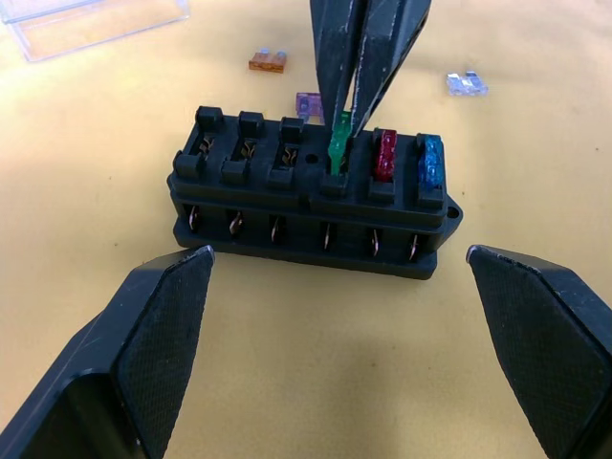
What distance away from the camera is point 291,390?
0.390 ft

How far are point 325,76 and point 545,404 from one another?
105 mm

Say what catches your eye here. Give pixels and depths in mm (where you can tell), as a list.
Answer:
- orange fuse (269,61): 215 mm
- pale fuse (466,83): 209 mm
- purple fuse (309,103): 194 mm
- clear cover (91,21)

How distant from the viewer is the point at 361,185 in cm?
13.1

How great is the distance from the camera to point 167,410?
71 mm

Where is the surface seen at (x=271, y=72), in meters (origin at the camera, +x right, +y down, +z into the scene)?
(-0.020, -0.087, 0.215)

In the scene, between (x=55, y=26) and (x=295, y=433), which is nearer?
(x=295, y=433)

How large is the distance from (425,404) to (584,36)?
0.842 ft

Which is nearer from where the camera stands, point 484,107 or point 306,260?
point 306,260

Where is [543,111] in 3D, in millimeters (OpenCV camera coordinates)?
(127, -60, 197)

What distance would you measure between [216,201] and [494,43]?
0.682 ft

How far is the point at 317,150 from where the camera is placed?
138 millimetres

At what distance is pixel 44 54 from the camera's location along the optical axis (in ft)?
0.72

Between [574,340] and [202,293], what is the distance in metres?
0.08

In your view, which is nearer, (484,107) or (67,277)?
(67,277)

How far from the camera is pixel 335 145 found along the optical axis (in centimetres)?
12.5

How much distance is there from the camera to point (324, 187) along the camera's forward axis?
12.4 centimetres

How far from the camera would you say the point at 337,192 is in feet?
0.41
